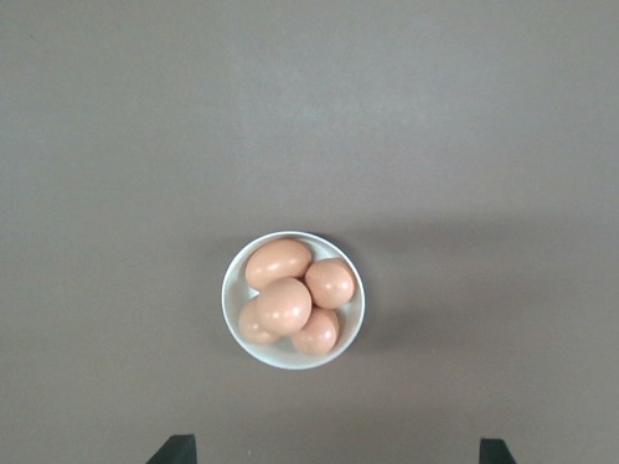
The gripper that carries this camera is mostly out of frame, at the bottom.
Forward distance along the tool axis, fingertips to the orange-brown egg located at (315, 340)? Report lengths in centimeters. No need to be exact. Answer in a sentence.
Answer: Ignoring sideways offset, the orange-brown egg located at (315, 340) is ahead of the fingertips along the tool axis by 23 cm.
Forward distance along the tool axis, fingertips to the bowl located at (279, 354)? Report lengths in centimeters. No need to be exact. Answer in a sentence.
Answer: Ignoring sideways offset, the bowl located at (279, 354) is ahead of the fingertips along the tool axis by 25 cm.
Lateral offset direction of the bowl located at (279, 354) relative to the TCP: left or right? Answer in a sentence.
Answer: Aligning the TCP with the bowl located at (279, 354) requires a shift to the left.
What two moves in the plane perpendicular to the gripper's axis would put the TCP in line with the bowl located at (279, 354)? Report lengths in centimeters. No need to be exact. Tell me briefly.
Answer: It's 7 cm left and 4 cm down.
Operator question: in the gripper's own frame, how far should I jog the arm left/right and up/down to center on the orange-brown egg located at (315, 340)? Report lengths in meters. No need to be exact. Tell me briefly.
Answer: Go 0.04 m left and 0.02 m down.
